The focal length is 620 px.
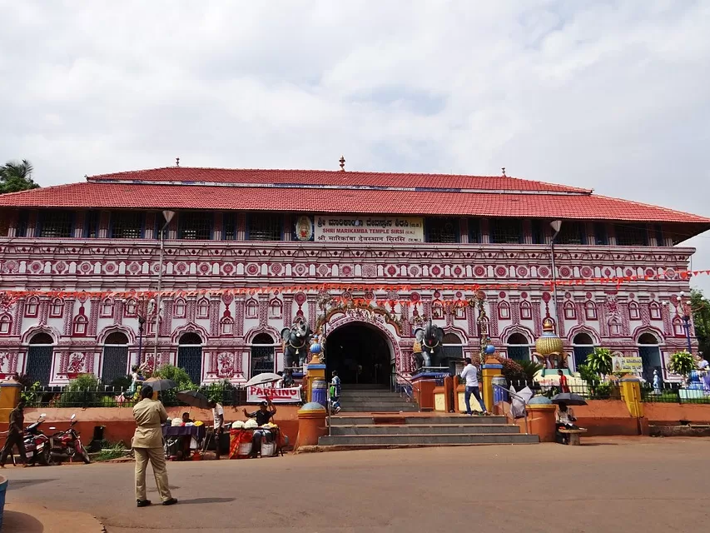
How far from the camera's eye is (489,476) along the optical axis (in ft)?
26.1

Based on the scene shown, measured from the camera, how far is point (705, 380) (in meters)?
20.1

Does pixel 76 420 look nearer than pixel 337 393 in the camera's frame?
Yes

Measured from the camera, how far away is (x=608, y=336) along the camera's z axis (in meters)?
22.9

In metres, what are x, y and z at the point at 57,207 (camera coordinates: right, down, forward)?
(-10.46, -2.06, 21.50)

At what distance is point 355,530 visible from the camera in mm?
5231

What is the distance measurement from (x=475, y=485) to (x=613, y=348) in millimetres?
17395

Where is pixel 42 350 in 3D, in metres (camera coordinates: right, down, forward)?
(-10.64, 2.84, 20.82)

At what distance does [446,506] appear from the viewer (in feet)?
20.1

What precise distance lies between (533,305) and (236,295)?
10.9m

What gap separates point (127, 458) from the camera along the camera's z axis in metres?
12.6

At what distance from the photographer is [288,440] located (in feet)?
45.5

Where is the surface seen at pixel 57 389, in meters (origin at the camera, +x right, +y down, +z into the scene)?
(-9.29, 3.83, 19.09)

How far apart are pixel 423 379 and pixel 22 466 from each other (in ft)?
35.2

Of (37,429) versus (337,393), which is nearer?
(37,429)

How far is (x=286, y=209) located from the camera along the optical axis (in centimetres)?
2218

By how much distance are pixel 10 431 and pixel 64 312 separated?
10425 mm

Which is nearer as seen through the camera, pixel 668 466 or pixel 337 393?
pixel 668 466

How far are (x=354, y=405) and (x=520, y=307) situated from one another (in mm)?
8486

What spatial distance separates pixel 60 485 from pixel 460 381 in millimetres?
10533

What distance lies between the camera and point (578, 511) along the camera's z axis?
19.1 feet

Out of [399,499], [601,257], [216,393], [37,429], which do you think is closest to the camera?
[399,499]

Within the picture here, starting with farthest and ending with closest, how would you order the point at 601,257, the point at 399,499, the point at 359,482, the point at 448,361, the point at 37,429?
the point at 601,257 > the point at 448,361 > the point at 37,429 > the point at 359,482 > the point at 399,499
